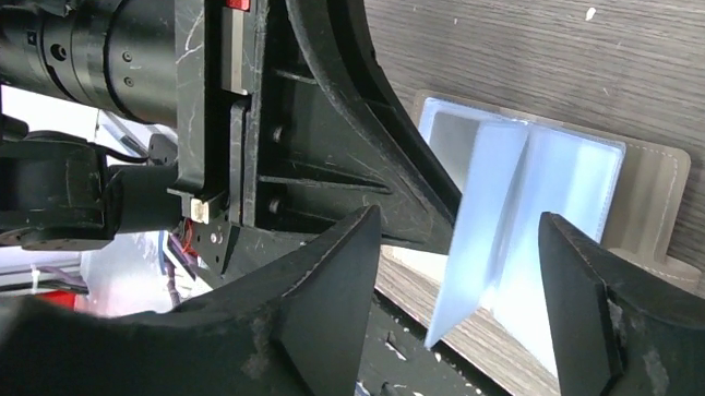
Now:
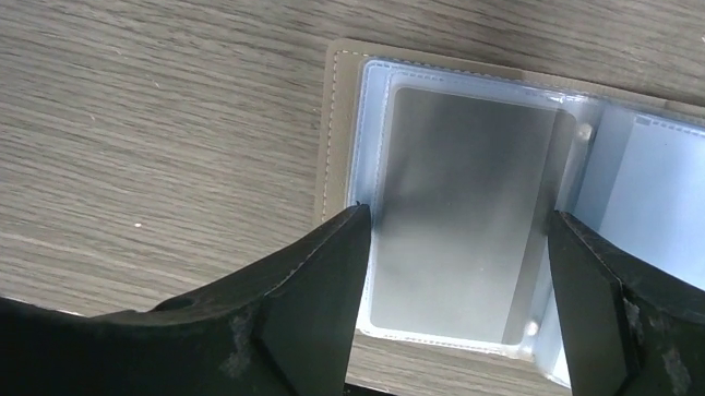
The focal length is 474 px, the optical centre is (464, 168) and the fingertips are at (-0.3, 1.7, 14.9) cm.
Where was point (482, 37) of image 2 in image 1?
[487, 90]
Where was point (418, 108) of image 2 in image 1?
[443, 123]
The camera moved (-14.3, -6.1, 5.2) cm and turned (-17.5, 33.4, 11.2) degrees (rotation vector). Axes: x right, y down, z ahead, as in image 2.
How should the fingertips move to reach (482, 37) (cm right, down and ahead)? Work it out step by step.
Same point in image 1: (487, 90)
Lens distortion: small
With the camera's turn undone = (487, 90) rotated by (17.5, -33.4, -11.2) degrees = (126, -78)
Disparity in x = 126 - 482 = -356 px
Pixels from centre = 126 - 464 = -338 px
Depth = (focal length * move right - pixels from centre * move ahead) / disparity = (474 * (-14.3) - (-338) * 5.2) / (-356) = (-6778.2 - (-1757.6)) / (-356) = -5020.6 / (-356) = 14.1 cm
Right of the camera = (x - centre x) * depth / focal length = (482 - 464) * 14.1 / 474 = 0.5 cm
Down from the camera = (y - centre y) * depth / focal length = (37 - 168) * 14.1 / 474 = -3.9 cm
Offset = (right, down, depth) - fingertips = (0.5, -3.9, 14.1) - (-0.3, 1.7, 14.9) = (0.8, -5.6, -0.8) cm
Would the fingertips close on that exact spot? no
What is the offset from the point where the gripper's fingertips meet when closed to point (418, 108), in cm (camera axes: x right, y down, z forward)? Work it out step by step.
Same point in image 1: (443, 123)
Lens distortion: small
With the camera's turn undone = (443, 123) rotated by (17.5, -33.4, -11.2) degrees = (70, -28)
Disparity in x = 70 - 418 = -348 px
Pixels from centre = 70 - 464 = -394 px
Depth = (focal length * move right - pixels from centre * move ahead) / disparity = (474 * (-14.3) - (-394) * 5.2) / (-348) = (-6778.2 - (-2048.8)) / (-348) = -4729.4 / (-348) = 13.6 cm
Right of the camera = (x - centre x) * depth / focal length = (418 - 464) * 13.6 / 474 = -1.3 cm
Down from the camera = (y - centre y) * depth / focal length = (108 - 168) * 13.6 / 474 = -1.7 cm
Offset = (right, down, depth) - fingertips = (-1.3, -1.7, 13.6) - (-0.3, 1.7, 14.9) = (-1.0, -3.4, -1.3) cm
Would the fingertips close on that exact spot? no
